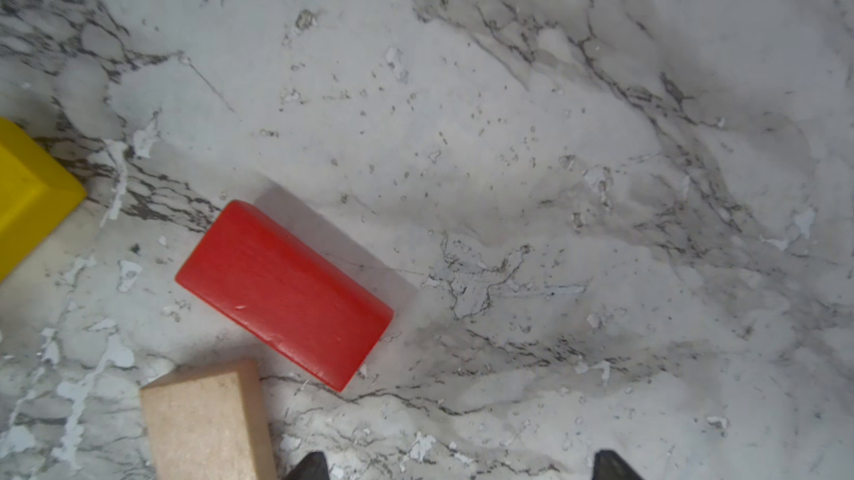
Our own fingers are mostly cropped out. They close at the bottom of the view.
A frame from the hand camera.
What's the lateral misalignment of the red block near (252, 270) relative to the jaws?
a: left: 0.062 metres
b: right: 0.062 metres
a
From the gripper's perspective, how far above or below its aim is the red block near (252, 270)?
a: up: 0.041 metres
b: down: 0.041 metres
a
What forward advance puts the fingertips level with the red block near (252, 270)?
a: 0.048 metres
b: 0.033 metres
c: 0.016 metres
d: 0.023 metres
b
